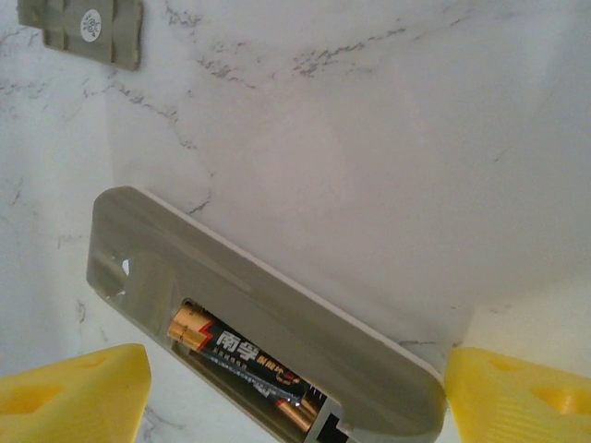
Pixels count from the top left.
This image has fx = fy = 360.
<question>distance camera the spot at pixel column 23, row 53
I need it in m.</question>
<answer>0.162 m</answer>
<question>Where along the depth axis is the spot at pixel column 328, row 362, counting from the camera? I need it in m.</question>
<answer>0.094 m</answer>
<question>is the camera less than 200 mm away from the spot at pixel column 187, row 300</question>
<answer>Yes</answer>
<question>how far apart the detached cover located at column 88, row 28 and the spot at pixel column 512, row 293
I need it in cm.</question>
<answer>16.5 cm</answer>
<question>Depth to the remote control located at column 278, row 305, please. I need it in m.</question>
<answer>0.102 m</answer>
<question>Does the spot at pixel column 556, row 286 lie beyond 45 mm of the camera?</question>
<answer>Yes</answer>
